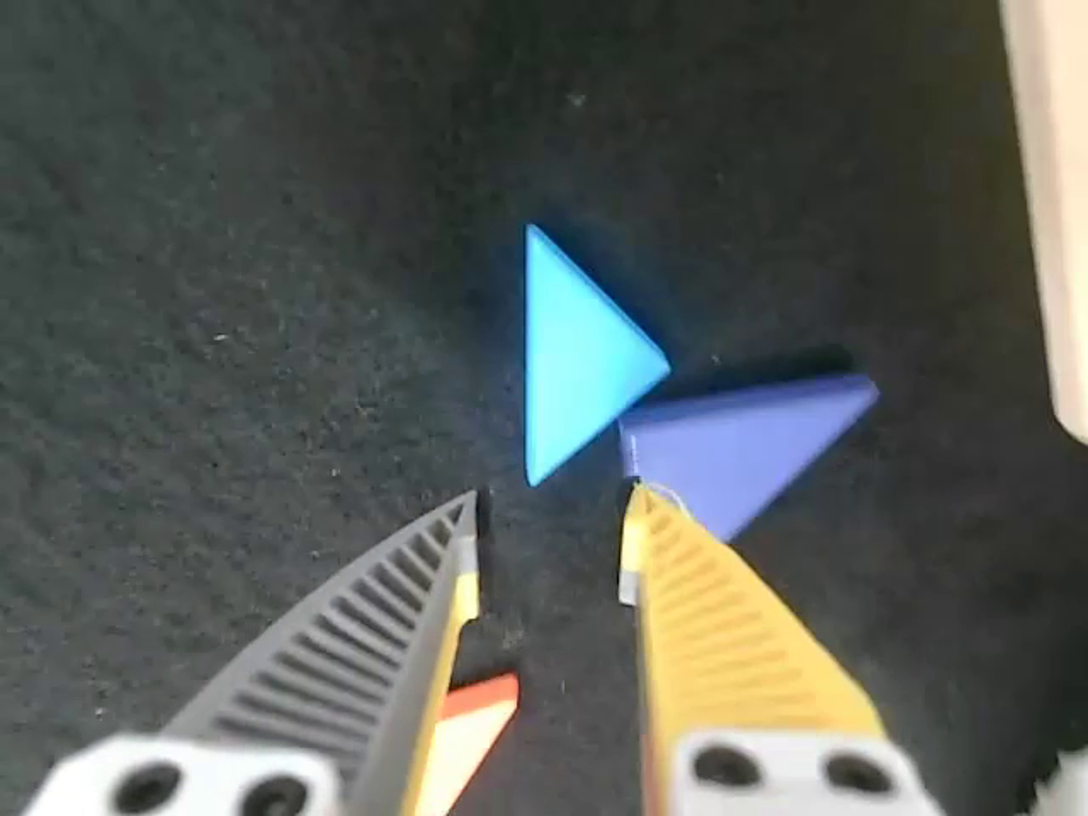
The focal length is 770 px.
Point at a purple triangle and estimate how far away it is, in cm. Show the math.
Location: (748, 446)
Edges: (743, 388), (763, 508)
Size in the image = sqrt((763 - 743)^2 + (508 - 388)^2) = 122 px
True size: about 2.5 cm
Distance = focal length * true size / size in the image = 770 * 2.5 / 122 = 15.8 cm
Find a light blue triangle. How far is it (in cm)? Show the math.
Location: (578, 357)
Edges: (526, 355), (663, 355)
Size in the image = 663 - 526 = 137 px
True size: about 2.5 cm
Distance = focal length * true size / size in the image = 770 * 2.5 / 137 = 14.1 cm
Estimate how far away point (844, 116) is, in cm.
12.5
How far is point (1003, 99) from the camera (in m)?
0.126
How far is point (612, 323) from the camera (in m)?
0.132
